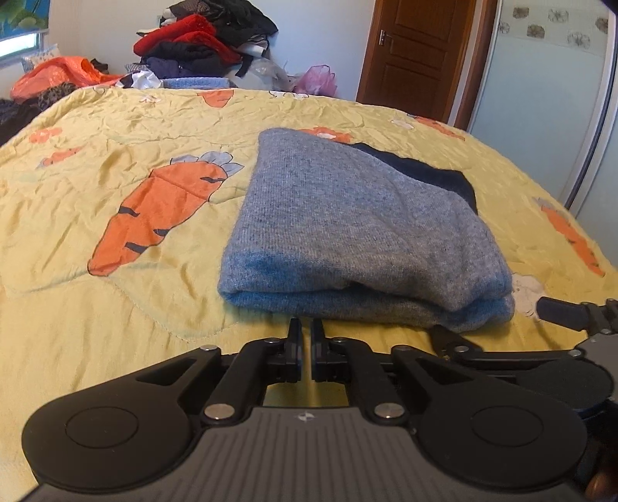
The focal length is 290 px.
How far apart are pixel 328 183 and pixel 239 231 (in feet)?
0.267

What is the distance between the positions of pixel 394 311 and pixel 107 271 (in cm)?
19.2

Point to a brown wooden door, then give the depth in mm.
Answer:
[417, 54], 1902 mm

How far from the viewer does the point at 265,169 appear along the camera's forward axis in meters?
0.212

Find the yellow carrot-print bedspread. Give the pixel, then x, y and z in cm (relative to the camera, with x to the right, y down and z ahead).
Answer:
[96,301], at (-13.3, 2.8, 14.8)

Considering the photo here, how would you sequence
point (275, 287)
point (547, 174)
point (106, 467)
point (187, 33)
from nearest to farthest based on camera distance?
point (106, 467) < point (275, 287) < point (547, 174) < point (187, 33)

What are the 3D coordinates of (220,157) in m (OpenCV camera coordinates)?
(-0.102, -0.120, 0.326)

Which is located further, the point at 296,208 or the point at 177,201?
the point at 177,201

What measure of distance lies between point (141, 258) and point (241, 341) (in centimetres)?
10.1

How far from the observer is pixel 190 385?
0.226ft

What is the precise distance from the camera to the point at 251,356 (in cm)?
9.0

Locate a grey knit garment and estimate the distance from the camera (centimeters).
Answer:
[347, 224], 17.8 centimeters

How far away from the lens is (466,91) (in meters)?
1.161

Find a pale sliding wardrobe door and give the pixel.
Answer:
[548,96]

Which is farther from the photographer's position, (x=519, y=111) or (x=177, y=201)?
(x=519, y=111)

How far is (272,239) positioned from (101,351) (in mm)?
118

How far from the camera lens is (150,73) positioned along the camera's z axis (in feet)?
2.297

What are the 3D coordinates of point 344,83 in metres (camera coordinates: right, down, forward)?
(0.335, -1.482, 2.135)

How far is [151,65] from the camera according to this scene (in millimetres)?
1255

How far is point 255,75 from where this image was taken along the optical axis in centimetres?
161.9

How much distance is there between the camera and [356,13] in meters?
1.708
